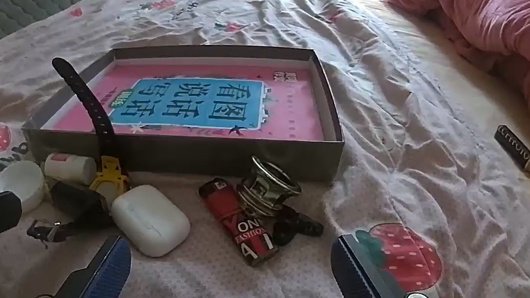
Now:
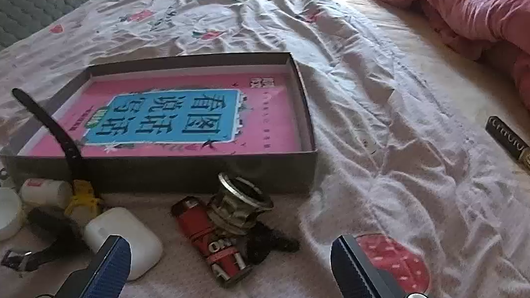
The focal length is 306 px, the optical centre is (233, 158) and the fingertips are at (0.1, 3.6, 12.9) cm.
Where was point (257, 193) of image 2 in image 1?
[286, 178]
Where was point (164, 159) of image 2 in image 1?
[192, 141]
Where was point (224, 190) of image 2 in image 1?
[258, 170]
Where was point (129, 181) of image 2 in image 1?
[156, 160]
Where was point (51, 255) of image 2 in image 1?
[76, 229]
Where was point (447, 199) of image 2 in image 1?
[458, 197]
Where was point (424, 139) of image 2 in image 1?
[438, 140]
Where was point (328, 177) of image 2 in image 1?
[351, 168]
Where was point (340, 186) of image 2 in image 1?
[362, 176]
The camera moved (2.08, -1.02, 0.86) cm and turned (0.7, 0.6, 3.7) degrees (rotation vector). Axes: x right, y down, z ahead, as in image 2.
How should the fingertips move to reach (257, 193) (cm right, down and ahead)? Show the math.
Same point in image 1: (286, 178)
Lens distortion: small
With the camera's turn undone = (286, 178) rotated by (-0.7, -0.6, -3.7) degrees = (284, 178)
Shift in x = 284 - 257 = 27 px
Pixels from centre = 284 - 233 = 51 px
Depth = (focal length × move right - pixels from centre × move ahead) / shift = (306 × 2.08 - 51 × 0.86) / 27 = (636.48 - 43.86) / 27 = 592.62 / 27 = 21.9 cm
Right of the camera = (x - centre x) × depth / focal length = (257 - 233) × 21.9 / 306 = 1.7 cm
Down from the camera = (y - centre y) × depth / focal length = (193 - 158) × 21.9 / 306 = 2.5 cm
Offset = (right, down, depth) - fingertips = (1.7, 2.5, 21.9) - (0.1, 3.6, 12.9) = (1.6, -1.1, 9.0) cm
Between the fingers? no
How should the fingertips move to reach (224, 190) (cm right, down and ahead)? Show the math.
Same point in image 1: (258, 170)
Lens distortion: small
With the camera's turn undone = (258, 170) rotated by (-0.7, -0.6, -3.7) degrees = (256, 172)
Shift in x = 256 - 224 = 32 px
Pixels from centre = 256 - 233 = 23 px
Depth = (focal length × move right - pixels from centre × move ahead) / shift = (306 × 2.08 - 23 × 0.86) / 32 = (636.48 - 19.78) / 32 = 616.7 / 32 = 19.3 cm
Right of the camera = (x - centre x) × depth / focal length = (224 - 233) × 19.3 / 306 = -0.6 cm
Down from the camera = (y - centre y) × depth / focal length = (190 - 158) × 19.3 / 306 = 2.0 cm
Offset = (right, down, depth) - fingertips = (-0.6, 2.0, 19.3) - (0.1, 3.6, 12.9) = (-0.7, -1.6, 6.4) cm
Between the fingers? no
